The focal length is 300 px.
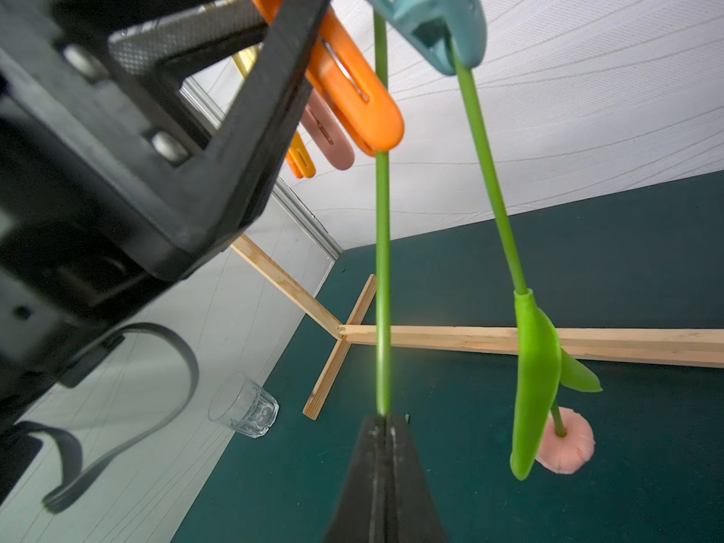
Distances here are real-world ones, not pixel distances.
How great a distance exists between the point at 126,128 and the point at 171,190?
15 mm

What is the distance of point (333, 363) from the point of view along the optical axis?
1.766 feet

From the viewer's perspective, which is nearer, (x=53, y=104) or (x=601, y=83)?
(x=53, y=104)

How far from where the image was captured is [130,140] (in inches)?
2.71

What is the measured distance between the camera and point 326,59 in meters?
0.096

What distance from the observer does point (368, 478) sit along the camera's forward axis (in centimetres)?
7.3

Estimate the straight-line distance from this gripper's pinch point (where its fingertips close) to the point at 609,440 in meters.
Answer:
0.287

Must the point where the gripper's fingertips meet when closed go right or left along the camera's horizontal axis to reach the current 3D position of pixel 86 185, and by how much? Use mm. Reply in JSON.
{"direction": "left", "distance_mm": 67}

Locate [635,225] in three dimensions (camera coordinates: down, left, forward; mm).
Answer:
(-56, -354, 377)

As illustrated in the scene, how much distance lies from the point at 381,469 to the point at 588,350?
1.039 ft

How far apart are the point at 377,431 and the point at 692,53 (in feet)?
1.621

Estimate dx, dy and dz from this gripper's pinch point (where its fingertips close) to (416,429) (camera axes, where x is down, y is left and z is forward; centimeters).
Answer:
(13.6, -6.4, 28.9)

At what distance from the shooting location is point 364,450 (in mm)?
82

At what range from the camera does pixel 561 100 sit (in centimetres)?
39.6

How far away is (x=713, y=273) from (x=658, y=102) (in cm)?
20.1

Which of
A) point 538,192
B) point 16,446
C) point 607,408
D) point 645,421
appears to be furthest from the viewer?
point 538,192

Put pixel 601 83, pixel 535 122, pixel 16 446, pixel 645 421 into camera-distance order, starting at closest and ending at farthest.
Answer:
pixel 16 446 → pixel 645 421 → pixel 601 83 → pixel 535 122

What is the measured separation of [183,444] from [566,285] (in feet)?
2.354

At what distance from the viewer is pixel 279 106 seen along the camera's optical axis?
0.082 metres

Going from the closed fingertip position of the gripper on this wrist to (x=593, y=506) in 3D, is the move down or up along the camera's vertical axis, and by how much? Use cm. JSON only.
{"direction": "down", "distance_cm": 13.1}

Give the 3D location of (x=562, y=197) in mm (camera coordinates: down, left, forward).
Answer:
(-114, -328, 480)

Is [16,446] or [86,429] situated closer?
[16,446]

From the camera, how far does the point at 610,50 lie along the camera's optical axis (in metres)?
0.340

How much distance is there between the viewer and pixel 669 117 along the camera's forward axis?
351 millimetres

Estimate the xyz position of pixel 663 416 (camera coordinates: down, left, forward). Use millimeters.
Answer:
(116, -258, 251)

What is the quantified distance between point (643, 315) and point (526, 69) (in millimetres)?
316

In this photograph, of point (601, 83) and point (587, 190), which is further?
point (587, 190)
